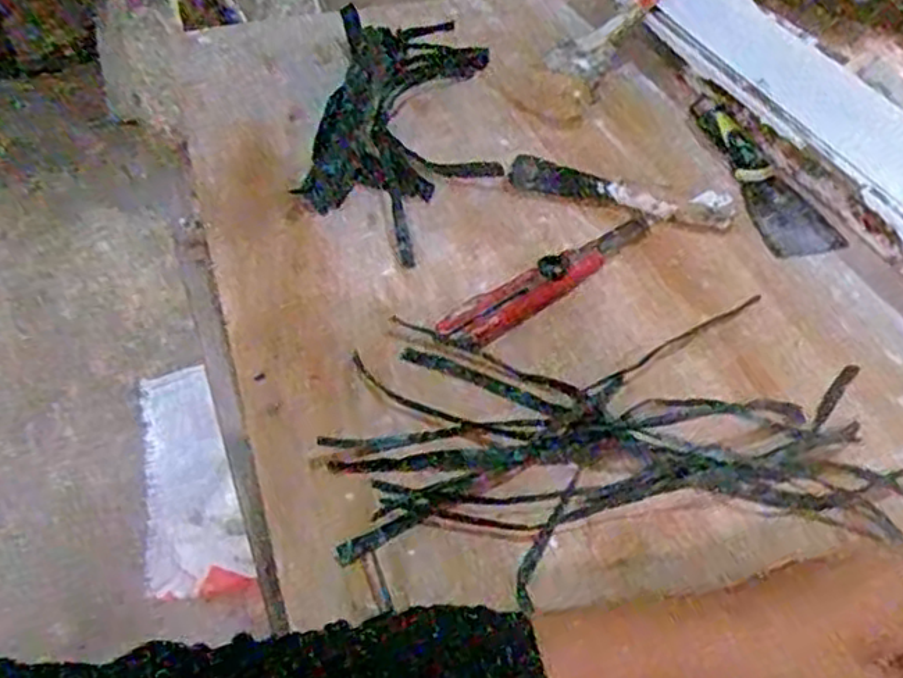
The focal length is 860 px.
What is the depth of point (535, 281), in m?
0.59
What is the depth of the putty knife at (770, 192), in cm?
68.7
